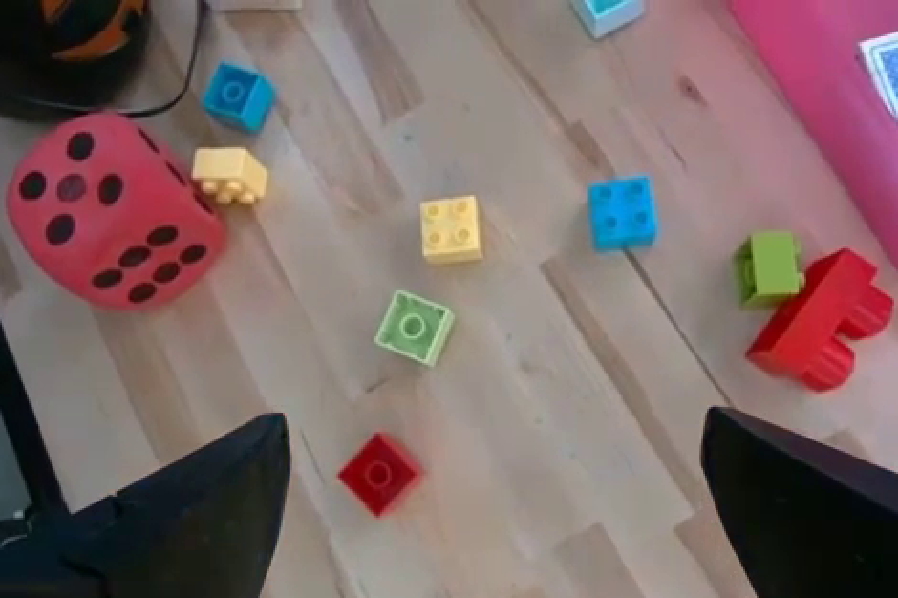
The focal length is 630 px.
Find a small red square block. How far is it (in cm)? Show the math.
Location: (375, 470)
Opposite edges: (357, 495), (404, 448)
Size in the image = sqrt((404 - 357)^2 + (495 - 448)^2) = 66 px
Actual size ≈ 3.6 cm
Depth = focal length * actual size / size in the image = 630 * 3.6 / 66 = 34.4 cm
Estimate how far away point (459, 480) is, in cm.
33.8
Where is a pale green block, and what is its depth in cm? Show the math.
Location: (413, 327)
Opposite edges: (385, 315), (446, 341)
Size in the image = sqrt((446 - 385)^2 + (341 - 315)^2) = 66 px
Actual size ≈ 3.7 cm
Depth = focal length * actual size / size in the image = 630 * 3.7 / 66 = 35.3 cm
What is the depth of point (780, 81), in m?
0.34
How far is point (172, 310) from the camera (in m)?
0.39
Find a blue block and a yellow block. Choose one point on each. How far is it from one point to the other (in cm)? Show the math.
Blue block: pixel (621, 211), depth ≈ 32.8 cm
Yellow block: pixel (453, 228), depth ≈ 34.4 cm
Gap across the image ≈ 8.9 cm
Depth gap = 34.4 - 32.8 = 1.6 cm
Total distance = sqrt(gap across the image^2 + depth gap^2) = sqrt(8.9^2 + 1.6^2) = 9.0 cm
